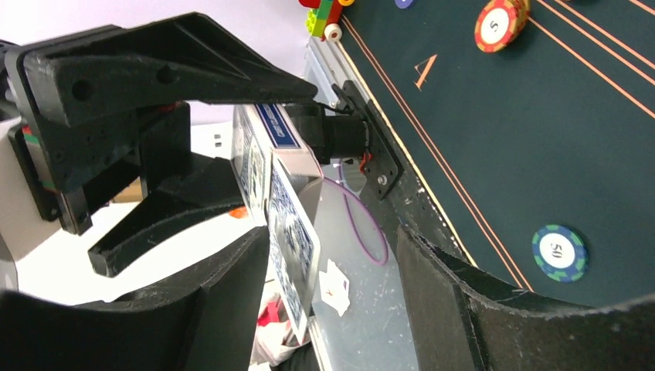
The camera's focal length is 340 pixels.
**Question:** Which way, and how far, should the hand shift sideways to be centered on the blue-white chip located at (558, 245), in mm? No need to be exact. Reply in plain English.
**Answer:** Estimate: 175 millimetres to the right.

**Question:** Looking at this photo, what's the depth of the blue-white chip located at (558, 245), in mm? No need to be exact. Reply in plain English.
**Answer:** Estimated at 256 millimetres.

